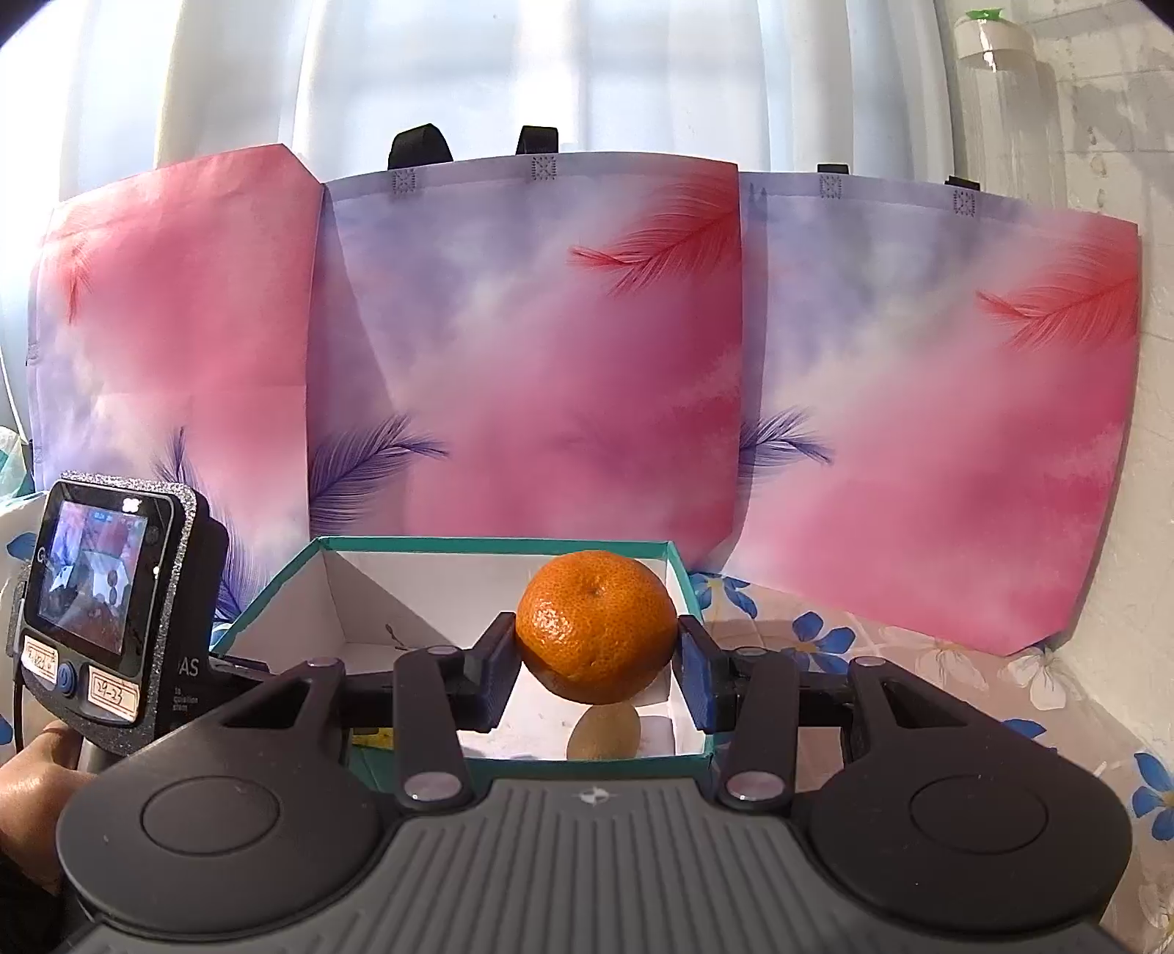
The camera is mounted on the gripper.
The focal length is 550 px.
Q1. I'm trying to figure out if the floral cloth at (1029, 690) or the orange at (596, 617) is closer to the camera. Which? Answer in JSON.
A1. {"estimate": "orange"}

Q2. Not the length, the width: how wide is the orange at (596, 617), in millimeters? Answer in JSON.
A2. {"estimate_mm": 38}

